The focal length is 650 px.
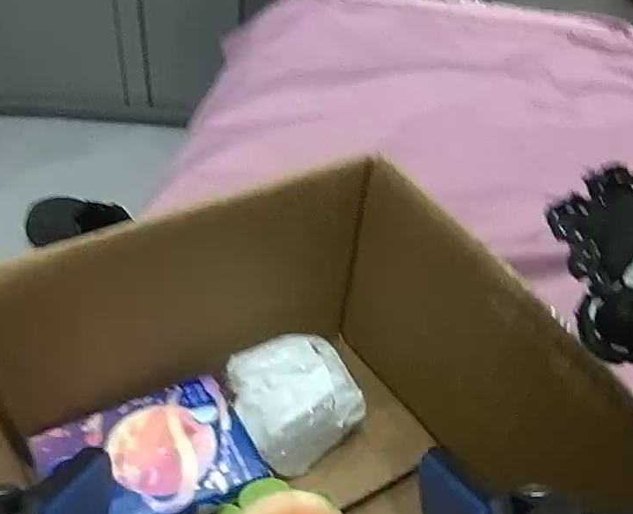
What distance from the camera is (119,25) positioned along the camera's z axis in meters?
1.240

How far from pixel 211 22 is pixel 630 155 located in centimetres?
98.2

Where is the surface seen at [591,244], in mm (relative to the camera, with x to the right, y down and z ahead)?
(64, -4, 142)

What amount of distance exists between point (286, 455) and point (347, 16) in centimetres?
44.1

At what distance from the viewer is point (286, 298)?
0.814 ft

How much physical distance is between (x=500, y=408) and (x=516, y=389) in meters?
0.013

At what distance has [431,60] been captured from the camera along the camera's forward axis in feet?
1.624

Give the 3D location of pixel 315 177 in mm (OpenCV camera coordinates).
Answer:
(0, -27, 222)

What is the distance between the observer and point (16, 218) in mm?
1101

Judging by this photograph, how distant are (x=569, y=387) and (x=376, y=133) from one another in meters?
0.268

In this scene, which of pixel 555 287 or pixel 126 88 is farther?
pixel 126 88

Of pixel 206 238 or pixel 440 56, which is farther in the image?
pixel 440 56

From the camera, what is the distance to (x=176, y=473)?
19.9cm

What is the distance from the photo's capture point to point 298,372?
0.231 metres

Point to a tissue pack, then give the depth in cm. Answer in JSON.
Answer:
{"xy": [154, 464], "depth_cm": 20.1}

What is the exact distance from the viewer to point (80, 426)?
8.34 inches

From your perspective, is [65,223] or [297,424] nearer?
[297,424]

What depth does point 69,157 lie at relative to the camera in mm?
1263
